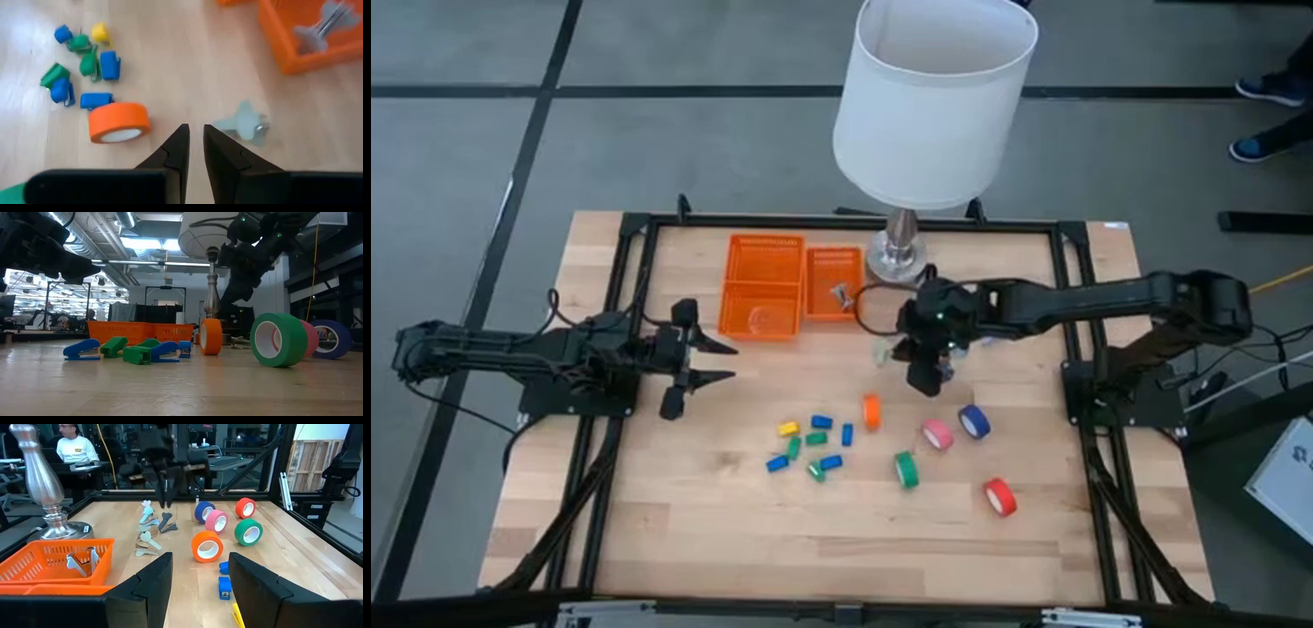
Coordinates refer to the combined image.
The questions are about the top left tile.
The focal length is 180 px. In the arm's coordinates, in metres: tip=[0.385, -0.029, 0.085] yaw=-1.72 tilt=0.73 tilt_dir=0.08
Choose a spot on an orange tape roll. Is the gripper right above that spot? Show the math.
Orange tape roll: pixel (118, 122)
Where the gripper would land: (208, 149)
Gap right in the picture ~ -0.077 m
Gap up in the picture ~ 0.020 m
Picture right, in the arm's axes = (cos(yaw), sin(yaw)) = (cos(-1.72), sin(-1.72)) = (-0.149, -0.989)
Picture up, in the arm's axes = (-sin(yaw), cos(yaw)) = (0.989, -0.149)
Move = gap right * picture right + gap up * picture up = -0.077 * (-0.149, -0.989) + 0.020 * (0.989, -0.149) = (0.031, 0.073) m
Target = tip + move = (0.385, -0.029) + (0.031, 0.073) = (0.416, 0.044) m
Distance to move = sqrt(0.031**2 + 0.073**2) = 0.079 m
Lined up (within 0.02 m)? 0.079 >= 0.02, so no
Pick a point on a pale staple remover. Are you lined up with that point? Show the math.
Pale staple remover: pixel (244, 122)
Where the gripper would land: (208, 149)
Gap right in the picture ~ 0.037 m
Gap up in the picture ~ 0.024 m
Picture right, in the arm's axes = (cos(yaw), sin(yaw)) = (cos(-1.72), sin(-1.72)) = (-0.149, -0.989)
Picture up, in the arm's axes = (-sin(yaw), cos(yaw)) = (0.989, -0.149)
Move = gap right * picture right + gap up * picture up = 0.037 * (-0.149, -0.989) + 0.024 * (0.989, -0.149) = (0.018, -0.040) m
Target = tip + move = (0.385, -0.029) + (0.018, -0.040) = (0.403, -0.069) m
Distance to move = sqrt(0.018**2 + (-0.040)**2) = 0.044 m
Lined up (within 0.02 m)? 0.044 >= 0.02, so no
